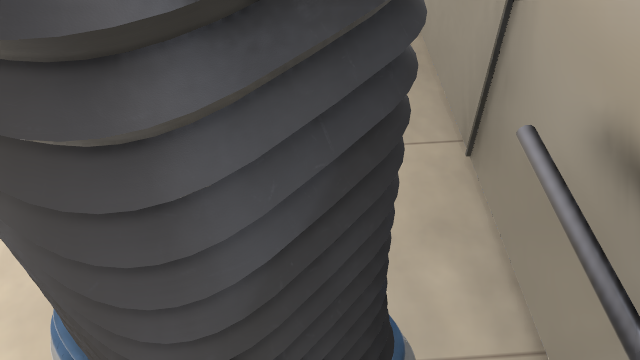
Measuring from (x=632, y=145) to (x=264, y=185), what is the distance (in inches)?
21.02

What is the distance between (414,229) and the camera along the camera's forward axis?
3.754 ft

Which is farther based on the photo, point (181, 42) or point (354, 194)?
point (354, 194)

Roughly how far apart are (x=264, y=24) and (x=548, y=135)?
2.362 ft

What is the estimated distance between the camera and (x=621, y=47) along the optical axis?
62.1 centimetres

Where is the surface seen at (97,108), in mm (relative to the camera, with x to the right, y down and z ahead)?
(-86, -28, 191)

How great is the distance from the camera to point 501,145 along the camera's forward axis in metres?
1.016

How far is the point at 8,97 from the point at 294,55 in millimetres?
118

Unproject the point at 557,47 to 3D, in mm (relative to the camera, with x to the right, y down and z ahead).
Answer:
(371, -207, 774)

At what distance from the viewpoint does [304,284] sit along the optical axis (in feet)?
1.278

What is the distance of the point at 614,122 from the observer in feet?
2.112

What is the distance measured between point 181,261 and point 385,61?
170mm

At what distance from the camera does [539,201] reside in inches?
34.03

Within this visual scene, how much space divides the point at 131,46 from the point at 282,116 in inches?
3.44

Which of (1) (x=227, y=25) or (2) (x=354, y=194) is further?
(2) (x=354, y=194)

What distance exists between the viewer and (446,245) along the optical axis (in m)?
1.111

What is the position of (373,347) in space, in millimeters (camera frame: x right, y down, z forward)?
(68, 212, 628)

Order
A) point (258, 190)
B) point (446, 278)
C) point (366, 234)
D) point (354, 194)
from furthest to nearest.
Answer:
point (446, 278)
point (366, 234)
point (354, 194)
point (258, 190)

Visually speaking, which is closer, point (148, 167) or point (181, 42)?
point (181, 42)

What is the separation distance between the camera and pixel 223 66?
8.26 inches

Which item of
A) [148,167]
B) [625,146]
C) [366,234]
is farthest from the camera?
[625,146]

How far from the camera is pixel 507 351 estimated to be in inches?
37.01

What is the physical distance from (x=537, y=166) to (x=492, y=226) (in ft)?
1.523
